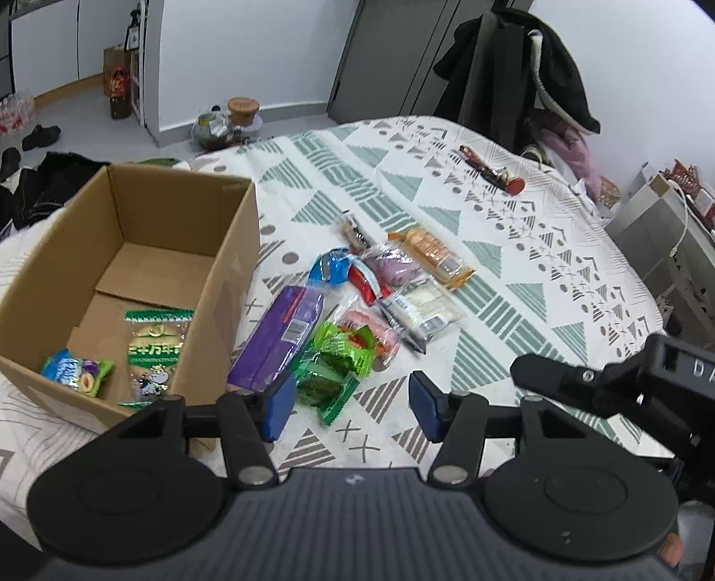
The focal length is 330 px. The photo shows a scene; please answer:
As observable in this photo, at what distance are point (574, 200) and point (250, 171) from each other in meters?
0.641

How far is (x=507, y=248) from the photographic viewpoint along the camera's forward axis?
446 mm

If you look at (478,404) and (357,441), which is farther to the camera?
(357,441)

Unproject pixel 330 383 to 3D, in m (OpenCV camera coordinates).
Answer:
(-0.017, 0.060, 0.230)

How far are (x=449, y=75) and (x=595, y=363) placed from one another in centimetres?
88.7

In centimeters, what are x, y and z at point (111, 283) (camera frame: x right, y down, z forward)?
(-23.2, -1.5, 25.5)

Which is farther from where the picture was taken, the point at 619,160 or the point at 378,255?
the point at 619,160

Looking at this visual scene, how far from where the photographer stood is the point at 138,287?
263mm

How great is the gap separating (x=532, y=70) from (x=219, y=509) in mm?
960

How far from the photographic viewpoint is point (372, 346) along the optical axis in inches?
10.30

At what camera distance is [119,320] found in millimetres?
240

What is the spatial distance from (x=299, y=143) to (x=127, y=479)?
1.663ft

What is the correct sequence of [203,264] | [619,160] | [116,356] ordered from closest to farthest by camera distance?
1. [116,356]
2. [203,264]
3. [619,160]

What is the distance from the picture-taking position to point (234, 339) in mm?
236

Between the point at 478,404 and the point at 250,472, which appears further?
the point at 478,404

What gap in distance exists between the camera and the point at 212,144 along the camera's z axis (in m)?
1.114

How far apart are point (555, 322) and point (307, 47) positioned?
1.518 m

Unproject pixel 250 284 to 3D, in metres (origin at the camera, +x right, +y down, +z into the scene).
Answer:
(-0.089, -0.012, 0.275)

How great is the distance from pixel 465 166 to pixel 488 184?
0.058 metres

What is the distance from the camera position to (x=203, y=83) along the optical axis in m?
1.032

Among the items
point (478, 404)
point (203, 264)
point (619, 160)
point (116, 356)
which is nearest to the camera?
point (478, 404)

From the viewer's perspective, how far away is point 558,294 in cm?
41.5

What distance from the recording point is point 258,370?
0.761 ft
